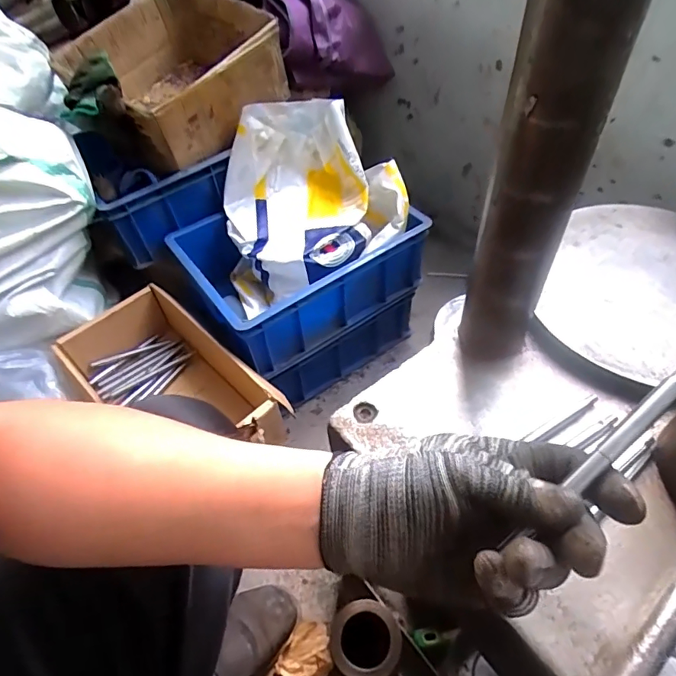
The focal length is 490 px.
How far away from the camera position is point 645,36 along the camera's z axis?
2.300 ft

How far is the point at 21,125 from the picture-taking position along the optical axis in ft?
2.482

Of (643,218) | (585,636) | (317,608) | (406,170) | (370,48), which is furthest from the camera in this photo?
(406,170)

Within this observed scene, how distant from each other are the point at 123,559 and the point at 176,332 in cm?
62.4

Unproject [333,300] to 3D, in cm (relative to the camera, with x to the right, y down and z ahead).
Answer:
(-0.8, -6.4, 83.2)

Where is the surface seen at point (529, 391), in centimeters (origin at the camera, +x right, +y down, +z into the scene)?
(18.4, 5.1, 47.3)

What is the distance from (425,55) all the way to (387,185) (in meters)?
0.452

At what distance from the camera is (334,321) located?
87.0 cm

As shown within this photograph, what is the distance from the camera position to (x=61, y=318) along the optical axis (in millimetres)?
831

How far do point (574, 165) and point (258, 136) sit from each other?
640mm

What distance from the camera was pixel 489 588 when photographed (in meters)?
0.241

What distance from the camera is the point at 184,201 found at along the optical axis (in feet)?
2.845

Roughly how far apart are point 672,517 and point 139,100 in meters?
1.073

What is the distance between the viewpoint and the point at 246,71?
802 millimetres

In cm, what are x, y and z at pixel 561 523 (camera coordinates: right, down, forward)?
(11.1, 9.2, 24.5)

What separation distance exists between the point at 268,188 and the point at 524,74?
686 millimetres

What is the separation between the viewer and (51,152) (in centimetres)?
74.1

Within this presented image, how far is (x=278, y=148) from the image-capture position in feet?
2.890

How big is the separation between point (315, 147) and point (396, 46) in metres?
0.399

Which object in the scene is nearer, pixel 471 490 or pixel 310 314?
pixel 471 490

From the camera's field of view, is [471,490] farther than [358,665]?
No

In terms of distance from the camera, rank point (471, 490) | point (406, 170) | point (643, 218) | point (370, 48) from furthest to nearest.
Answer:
point (406, 170) > point (370, 48) > point (643, 218) > point (471, 490)

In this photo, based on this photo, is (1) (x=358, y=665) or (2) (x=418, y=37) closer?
(1) (x=358, y=665)
